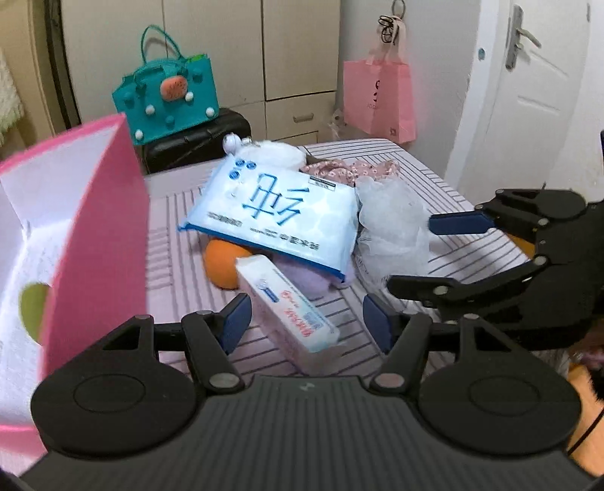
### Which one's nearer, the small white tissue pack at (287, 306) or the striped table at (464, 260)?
Should be the small white tissue pack.

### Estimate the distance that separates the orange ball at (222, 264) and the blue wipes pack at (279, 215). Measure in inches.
Somewhere around 2.1 in.

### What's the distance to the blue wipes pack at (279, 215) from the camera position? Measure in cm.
Roughly 20.5 cm.

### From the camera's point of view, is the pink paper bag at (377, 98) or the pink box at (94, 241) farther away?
The pink paper bag is farther.

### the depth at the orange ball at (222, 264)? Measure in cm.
The orange ball at (222, 264) sits about 19.7 cm away.

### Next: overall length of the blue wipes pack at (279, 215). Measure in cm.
12.2 cm.

